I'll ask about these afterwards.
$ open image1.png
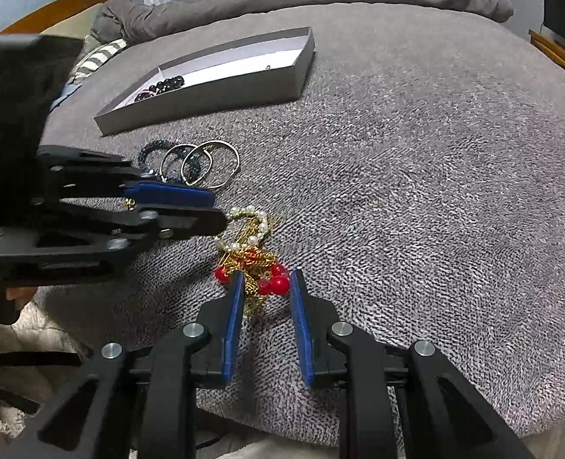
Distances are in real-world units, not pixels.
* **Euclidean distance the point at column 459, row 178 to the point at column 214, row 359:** 18.5 centimetres.
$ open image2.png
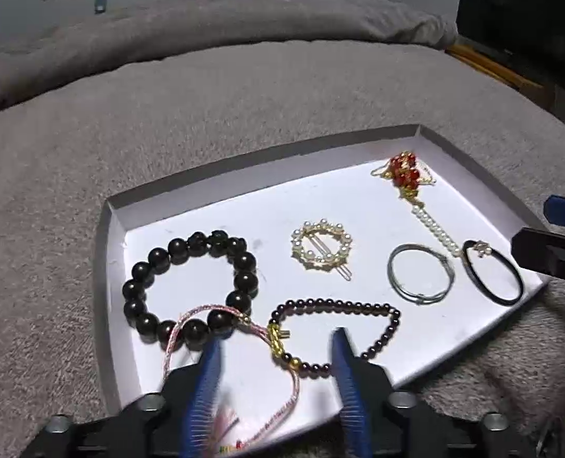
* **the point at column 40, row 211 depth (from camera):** 24.7 centimetres.
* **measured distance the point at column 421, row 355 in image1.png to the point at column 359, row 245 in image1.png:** 9.1 centimetres.
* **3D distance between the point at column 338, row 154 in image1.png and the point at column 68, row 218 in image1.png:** 17.4 centimetres.
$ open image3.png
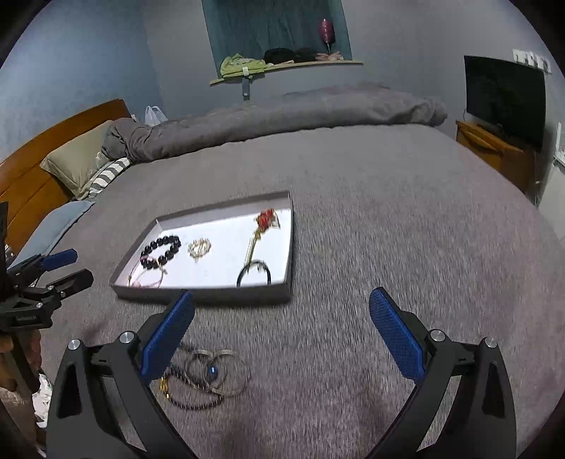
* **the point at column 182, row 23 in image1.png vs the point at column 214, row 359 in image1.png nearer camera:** The point at column 214, row 359 in image1.png.
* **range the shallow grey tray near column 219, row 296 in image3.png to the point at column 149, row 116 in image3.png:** 226.0 centimetres.
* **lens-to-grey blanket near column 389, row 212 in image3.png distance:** 30.9 centimetres.
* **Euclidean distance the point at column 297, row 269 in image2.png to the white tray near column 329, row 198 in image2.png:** 7.7 centimetres.
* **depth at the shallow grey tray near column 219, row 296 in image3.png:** 22.5 centimetres.
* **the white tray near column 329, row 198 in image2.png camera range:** 25.2 centimetres.
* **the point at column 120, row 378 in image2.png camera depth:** 12.8 centimetres.
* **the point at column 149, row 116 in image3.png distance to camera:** 166.2 centimetres.
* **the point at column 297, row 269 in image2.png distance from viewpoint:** 20.1 centimetres.
